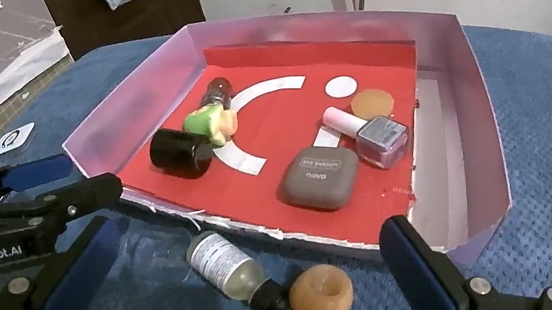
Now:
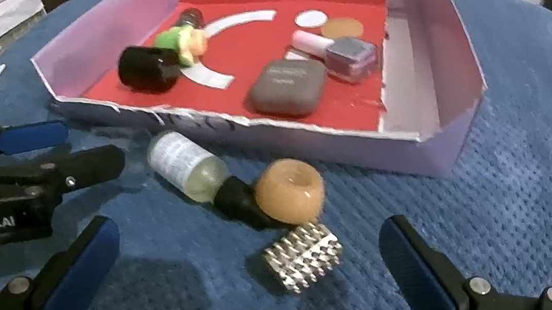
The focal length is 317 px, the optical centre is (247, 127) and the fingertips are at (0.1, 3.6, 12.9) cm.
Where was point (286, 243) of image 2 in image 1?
out of view
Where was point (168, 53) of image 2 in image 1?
[199, 139]
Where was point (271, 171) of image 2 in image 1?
[304, 277]
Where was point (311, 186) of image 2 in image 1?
[341, 293]
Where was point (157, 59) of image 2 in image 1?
[190, 146]
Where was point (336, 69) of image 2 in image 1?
[367, 154]
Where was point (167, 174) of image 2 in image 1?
[206, 276]
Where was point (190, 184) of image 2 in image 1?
[229, 286]
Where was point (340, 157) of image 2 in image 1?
[370, 257]
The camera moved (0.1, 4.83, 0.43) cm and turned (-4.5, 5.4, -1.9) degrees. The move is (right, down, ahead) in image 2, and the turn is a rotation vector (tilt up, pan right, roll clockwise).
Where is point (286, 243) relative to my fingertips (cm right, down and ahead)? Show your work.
Same point in image 1: out of view, so can't triangulate
Depth: about 13.2 cm
Right of the camera: about 1.7 cm
Down from the camera: about 5.1 cm
Offset = (right, down, depth) - fingertips = (1.7, 5.1, 13.2) - (0.1, 3.6, 12.9) = (1.6, 1.5, 0.3) cm
Between the fingers? maybe
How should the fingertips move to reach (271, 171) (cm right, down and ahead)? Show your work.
Same point in image 1: (304, 277)
Lens distortion: too large to triangulate
Depth: about 16.1 cm
Right of the camera = (x - centre x) * depth / focal length = (271 - 247) * 16.1 / 317 = 1.2 cm
Down from the camera = (y - centre y) * depth / focal length = (171 - 127) * 16.1 / 317 = 2.2 cm
Offset = (right, down, depth) - fingertips = (1.2, 2.2, 16.1) - (0.1, 3.6, 12.9) = (1.1, -1.4, 3.2) cm
Between the fingers? no
